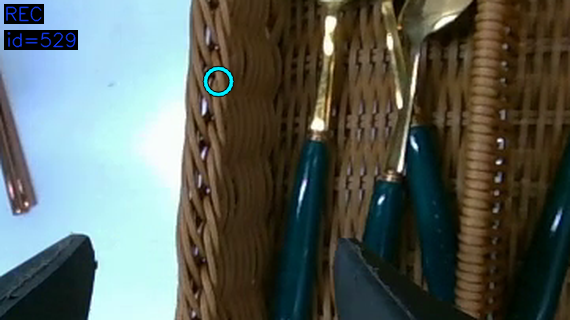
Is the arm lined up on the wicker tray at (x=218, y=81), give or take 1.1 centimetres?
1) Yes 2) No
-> 2
